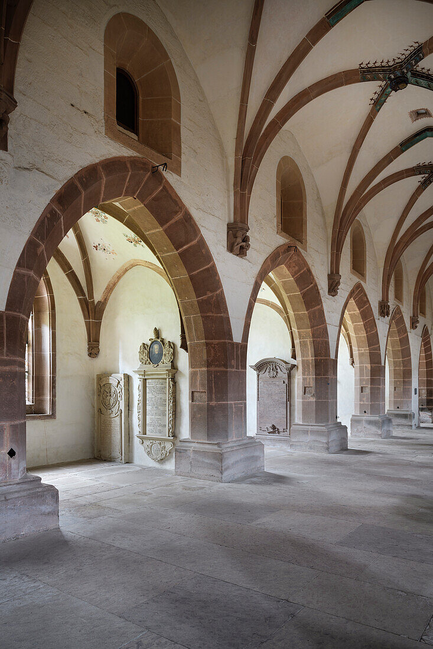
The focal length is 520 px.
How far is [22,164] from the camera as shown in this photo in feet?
14.0

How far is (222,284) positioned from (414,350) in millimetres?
12879

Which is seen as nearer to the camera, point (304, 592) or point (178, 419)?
point (304, 592)

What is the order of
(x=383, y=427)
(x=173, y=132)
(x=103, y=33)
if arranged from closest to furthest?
1. (x=103, y=33)
2. (x=173, y=132)
3. (x=383, y=427)

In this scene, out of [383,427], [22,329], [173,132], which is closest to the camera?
[22,329]

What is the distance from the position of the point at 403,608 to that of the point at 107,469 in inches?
270

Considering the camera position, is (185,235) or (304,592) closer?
(304,592)

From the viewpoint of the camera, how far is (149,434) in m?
9.60

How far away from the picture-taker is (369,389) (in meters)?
13.0

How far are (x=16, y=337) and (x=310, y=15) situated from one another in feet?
17.2

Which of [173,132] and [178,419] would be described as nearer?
[173,132]

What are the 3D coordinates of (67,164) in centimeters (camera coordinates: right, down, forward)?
(-134, -145, 469)

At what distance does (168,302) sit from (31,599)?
709 cm

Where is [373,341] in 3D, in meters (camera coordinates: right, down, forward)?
(3.98, 0.44, 13.17)

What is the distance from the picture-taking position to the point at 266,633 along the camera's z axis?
250 centimetres

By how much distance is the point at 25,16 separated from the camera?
13.4 feet

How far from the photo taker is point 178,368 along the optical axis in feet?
30.6

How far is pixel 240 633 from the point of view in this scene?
2.50 meters

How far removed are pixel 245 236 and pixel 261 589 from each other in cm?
494

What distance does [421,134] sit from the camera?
31.7 feet

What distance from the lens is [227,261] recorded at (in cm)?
700

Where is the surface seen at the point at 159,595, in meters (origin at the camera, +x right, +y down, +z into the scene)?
(-0.32, 1.53, 2.94)

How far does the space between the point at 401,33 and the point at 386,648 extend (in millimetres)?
7427
